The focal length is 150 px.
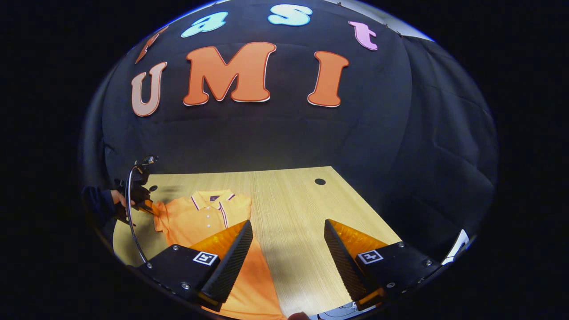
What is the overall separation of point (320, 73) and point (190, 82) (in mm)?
493

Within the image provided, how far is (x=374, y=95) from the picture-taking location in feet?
1.674

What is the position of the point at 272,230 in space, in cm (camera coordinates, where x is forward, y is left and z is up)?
(37.5, 3.8, -22.1)

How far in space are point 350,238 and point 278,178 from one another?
1.779 feet

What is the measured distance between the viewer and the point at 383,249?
0.063 metres

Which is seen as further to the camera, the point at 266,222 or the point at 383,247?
the point at 266,222

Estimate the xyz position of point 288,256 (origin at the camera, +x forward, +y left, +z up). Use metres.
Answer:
(0.293, -0.008, -0.268)

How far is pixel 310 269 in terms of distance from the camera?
0.824 ft

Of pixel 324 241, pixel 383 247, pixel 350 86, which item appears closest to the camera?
pixel 383 247

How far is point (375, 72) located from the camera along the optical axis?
43.4 centimetres

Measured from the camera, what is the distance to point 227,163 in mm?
614

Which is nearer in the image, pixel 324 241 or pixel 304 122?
pixel 324 241

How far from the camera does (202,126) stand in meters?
0.481

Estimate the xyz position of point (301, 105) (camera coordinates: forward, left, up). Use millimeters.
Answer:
(507, -63, 255)

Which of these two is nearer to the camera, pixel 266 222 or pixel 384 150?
pixel 266 222

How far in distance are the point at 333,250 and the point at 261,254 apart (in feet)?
0.900

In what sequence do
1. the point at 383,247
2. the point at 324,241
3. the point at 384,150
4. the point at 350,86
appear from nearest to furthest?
the point at 383,247
the point at 324,241
the point at 350,86
the point at 384,150

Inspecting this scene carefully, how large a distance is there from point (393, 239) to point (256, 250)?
0.427 metres

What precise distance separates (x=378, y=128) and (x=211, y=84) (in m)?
0.814

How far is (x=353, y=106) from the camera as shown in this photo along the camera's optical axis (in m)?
0.540

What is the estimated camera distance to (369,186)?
2.798 feet

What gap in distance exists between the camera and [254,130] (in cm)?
54.3

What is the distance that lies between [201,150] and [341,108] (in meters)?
0.641
